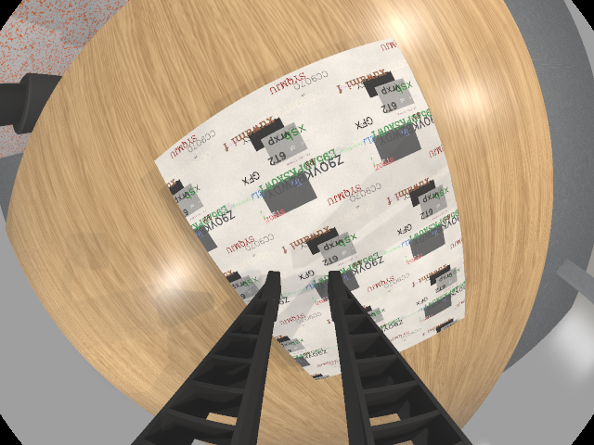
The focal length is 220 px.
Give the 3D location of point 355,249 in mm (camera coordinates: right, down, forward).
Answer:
(36, 17, 131)

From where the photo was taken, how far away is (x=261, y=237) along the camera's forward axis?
129mm

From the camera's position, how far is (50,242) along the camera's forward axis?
17.6 centimetres

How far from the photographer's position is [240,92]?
5.04 inches

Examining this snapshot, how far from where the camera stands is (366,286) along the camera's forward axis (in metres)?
0.141

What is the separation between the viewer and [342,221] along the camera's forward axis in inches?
4.91

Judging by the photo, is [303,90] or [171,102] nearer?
[303,90]

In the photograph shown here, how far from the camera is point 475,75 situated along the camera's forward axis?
11.2 centimetres

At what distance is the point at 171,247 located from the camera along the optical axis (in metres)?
0.169

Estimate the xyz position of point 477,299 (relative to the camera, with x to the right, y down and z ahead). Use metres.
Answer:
(0.216, 0.093, 0.189)

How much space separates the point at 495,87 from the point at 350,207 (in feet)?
0.612

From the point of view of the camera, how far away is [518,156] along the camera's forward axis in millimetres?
132

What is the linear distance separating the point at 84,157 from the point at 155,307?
0.177 m

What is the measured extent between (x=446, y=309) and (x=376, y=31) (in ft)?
0.753

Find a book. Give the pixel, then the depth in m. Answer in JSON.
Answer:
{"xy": [329, 200], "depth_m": 0.121}

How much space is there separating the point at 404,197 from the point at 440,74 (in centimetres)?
11.0

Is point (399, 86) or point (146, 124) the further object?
point (146, 124)
